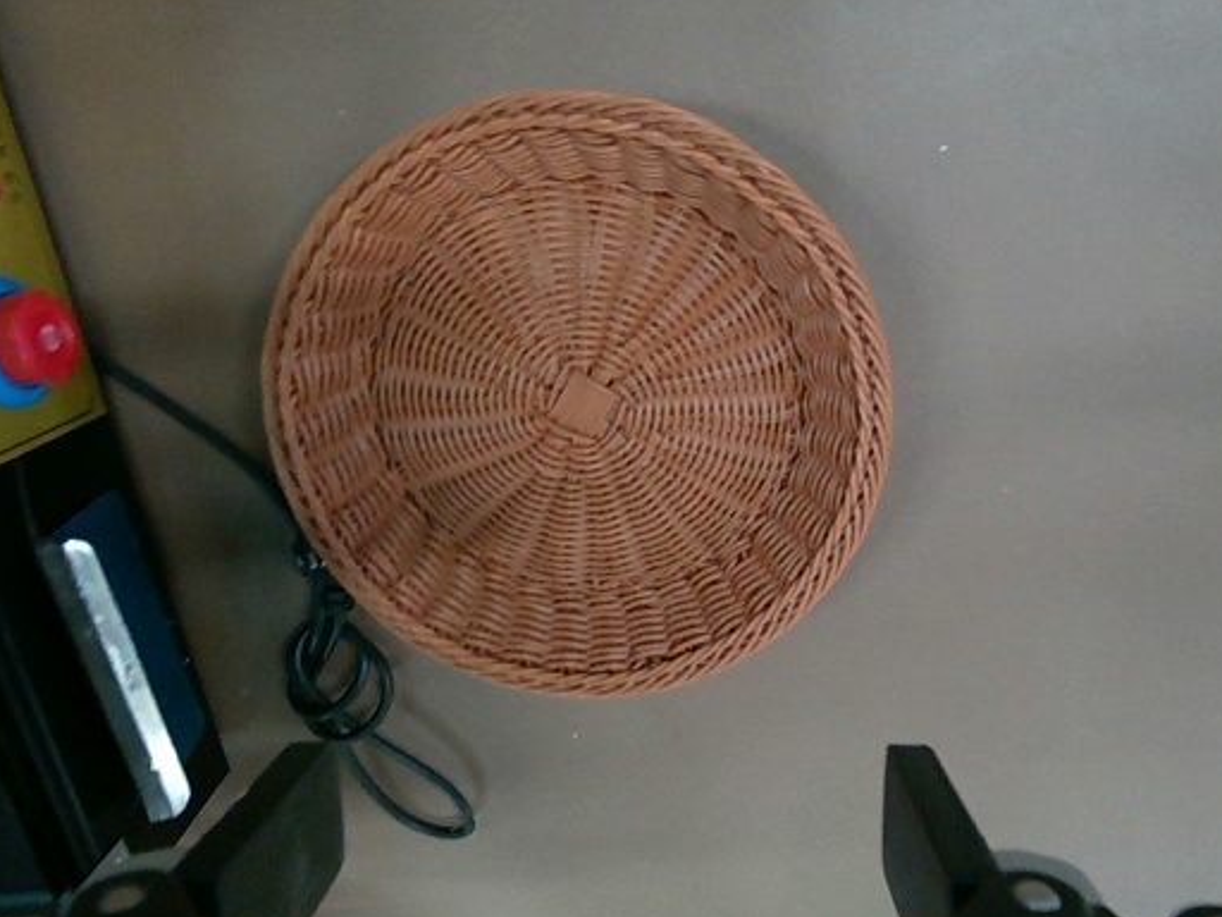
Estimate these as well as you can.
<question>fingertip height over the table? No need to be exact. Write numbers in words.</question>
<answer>Thirty-three centimetres.</answer>
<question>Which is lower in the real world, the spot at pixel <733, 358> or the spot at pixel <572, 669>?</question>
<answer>The spot at pixel <733, 358>.</answer>
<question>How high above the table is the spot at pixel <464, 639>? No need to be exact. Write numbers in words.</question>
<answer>Five centimetres.</answer>
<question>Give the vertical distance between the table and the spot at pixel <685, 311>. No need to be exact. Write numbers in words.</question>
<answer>Two centimetres.</answer>
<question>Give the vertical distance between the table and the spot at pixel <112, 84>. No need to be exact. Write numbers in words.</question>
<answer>Zero centimetres.</answer>
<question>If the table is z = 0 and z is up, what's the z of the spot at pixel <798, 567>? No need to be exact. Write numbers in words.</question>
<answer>Five centimetres.</answer>
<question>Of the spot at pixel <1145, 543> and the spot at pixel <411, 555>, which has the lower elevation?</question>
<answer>The spot at pixel <1145, 543>.</answer>
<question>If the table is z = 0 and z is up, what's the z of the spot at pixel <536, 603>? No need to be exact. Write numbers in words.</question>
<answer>Two centimetres.</answer>
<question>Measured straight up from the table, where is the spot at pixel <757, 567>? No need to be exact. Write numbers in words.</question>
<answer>Three centimetres.</answer>
